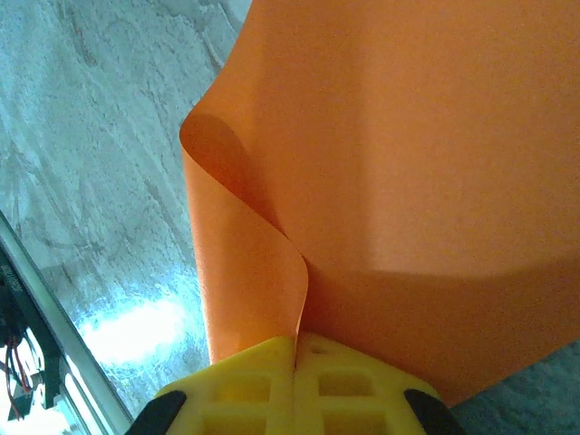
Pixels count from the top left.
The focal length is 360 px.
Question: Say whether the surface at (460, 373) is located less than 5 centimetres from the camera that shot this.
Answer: No.

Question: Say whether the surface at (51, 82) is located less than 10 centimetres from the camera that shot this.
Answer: No.

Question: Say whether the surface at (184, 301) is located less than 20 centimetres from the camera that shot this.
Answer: Yes.

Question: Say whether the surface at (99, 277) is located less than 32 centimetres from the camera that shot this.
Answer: Yes.

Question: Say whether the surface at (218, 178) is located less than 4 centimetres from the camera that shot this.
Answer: No.

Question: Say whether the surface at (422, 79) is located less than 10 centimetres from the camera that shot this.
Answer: Yes.

